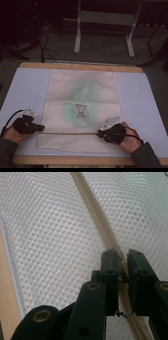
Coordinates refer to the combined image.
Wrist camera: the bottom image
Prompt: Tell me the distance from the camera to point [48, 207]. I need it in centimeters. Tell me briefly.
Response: Point [48, 207] has a depth from the camera of 14.5cm.

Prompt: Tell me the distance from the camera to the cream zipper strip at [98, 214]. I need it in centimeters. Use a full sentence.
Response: The cream zipper strip at [98, 214] has a depth from the camera of 13.3cm.

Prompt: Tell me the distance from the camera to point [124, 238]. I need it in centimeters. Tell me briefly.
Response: Point [124, 238] has a depth from the camera of 12.0cm.

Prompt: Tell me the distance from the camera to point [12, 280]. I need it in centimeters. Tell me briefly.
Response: Point [12, 280] has a depth from the camera of 15.7cm.

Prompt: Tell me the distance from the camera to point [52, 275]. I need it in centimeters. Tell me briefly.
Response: Point [52, 275] has a depth from the camera of 12.2cm.

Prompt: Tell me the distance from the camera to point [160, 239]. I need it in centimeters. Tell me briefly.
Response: Point [160, 239] has a depth from the camera of 13.3cm.

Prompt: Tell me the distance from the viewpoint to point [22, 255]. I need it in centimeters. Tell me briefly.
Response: Looking through the camera, point [22, 255] is about 14.5cm away.

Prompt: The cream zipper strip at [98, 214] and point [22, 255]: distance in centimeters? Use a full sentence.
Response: The real-world distance between the cream zipper strip at [98, 214] and point [22, 255] is approximately 7.7cm.

